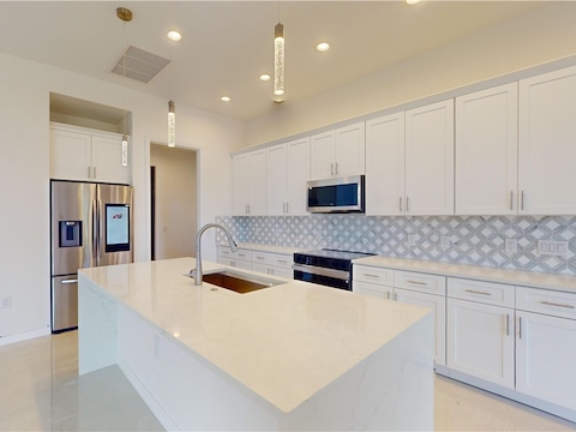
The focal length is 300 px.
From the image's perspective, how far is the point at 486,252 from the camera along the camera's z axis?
277 cm

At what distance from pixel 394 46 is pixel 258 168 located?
225 cm

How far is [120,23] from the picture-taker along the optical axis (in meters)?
2.43

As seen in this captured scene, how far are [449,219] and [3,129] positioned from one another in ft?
15.0

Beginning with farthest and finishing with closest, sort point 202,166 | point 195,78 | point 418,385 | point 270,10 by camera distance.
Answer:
1. point 202,166
2. point 195,78
3. point 270,10
4. point 418,385

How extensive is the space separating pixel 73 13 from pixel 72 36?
0.38 metres

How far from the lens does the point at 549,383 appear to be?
6.89 ft

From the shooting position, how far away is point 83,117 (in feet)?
12.7

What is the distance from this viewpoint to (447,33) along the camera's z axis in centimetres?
289

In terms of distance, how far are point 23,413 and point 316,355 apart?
7.29ft

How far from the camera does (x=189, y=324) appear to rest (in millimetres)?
1101

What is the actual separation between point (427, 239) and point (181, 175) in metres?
4.65

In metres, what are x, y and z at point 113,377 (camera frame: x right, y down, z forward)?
(-1.40, 1.29, 2.21)

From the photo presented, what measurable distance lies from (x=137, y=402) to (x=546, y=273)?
3.19 metres

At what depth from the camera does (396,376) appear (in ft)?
3.67

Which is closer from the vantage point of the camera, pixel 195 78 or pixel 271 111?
pixel 195 78

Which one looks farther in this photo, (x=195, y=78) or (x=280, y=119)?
(x=280, y=119)

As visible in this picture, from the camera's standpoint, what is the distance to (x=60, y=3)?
7.07 ft

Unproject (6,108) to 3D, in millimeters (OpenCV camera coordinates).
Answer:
(-2947, -1123, 2770)

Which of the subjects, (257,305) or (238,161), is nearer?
(257,305)

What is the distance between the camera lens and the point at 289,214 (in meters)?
4.00

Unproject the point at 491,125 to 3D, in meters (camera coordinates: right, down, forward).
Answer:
(1.56, -0.71, 2.50)

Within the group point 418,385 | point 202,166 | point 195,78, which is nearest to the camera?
point 418,385
